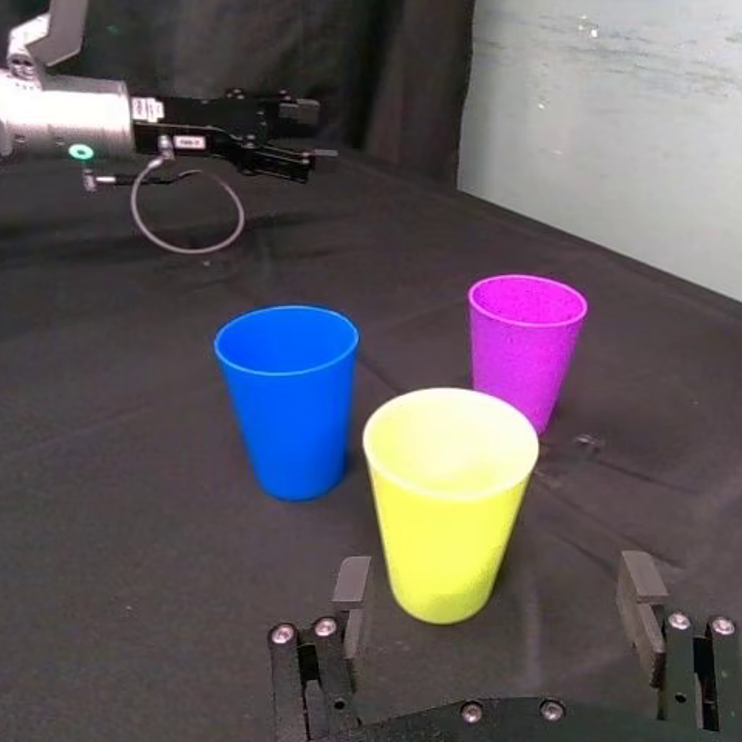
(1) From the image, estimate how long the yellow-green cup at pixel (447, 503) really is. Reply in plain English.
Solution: Somewhere around 9.3 cm.
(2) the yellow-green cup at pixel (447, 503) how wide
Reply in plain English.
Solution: It measures about 5.6 cm.
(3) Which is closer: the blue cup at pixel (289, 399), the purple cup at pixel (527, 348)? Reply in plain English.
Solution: Pretty sure it's the blue cup.
